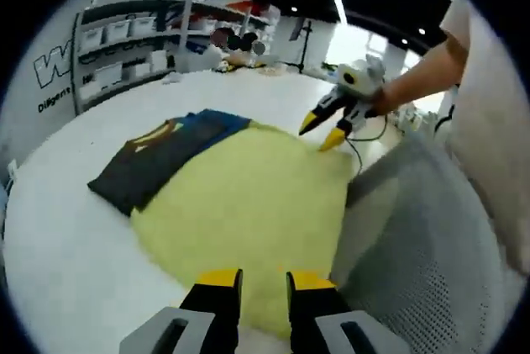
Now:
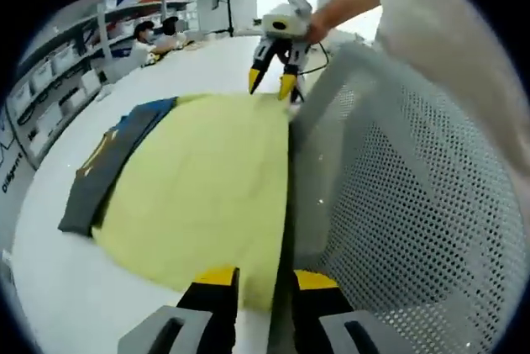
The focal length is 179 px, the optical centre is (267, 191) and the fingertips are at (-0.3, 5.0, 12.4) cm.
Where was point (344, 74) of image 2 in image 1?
[411, 159]
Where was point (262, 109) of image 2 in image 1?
[325, 166]
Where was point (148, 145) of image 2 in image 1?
[214, 155]
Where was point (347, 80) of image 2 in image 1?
[412, 166]
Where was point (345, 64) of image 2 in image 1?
[413, 150]
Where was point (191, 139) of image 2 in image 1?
[258, 168]
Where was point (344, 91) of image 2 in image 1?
[406, 174]
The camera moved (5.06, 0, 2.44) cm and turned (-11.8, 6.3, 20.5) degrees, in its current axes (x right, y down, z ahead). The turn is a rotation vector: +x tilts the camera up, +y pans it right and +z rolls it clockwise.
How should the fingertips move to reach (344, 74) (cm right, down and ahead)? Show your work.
Same point in image 1: (411, 159)
Lens distortion: too large to triangulate
Depth ≈ 18.0 cm
Right of the camera ≈ 10.0 cm
Down from the camera ≈ -15.2 cm
From the fingertips = (right, down, depth) - fingertips = (10.0, -15.2, 18.0) - (-0.3, 5.0, 12.4) = (10.3, -20.2, 5.6) cm
Between the fingers? no
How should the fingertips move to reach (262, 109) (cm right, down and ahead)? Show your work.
Same point in image 1: (325, 166)
Lens distortion: too large to triangulate
Depth ≈ 29.8 cm
Right of the camera ≈ -0.9 cm
Down from the camera ≈ -14.6 cm
From the fingertips = (right, down, depth) - fingertips = (-0.9, -14.6, 29.8) - (-0.3, 5.0, 12.4) = (-0.6, -19.6, 17.4) cm
Between the fingers? no
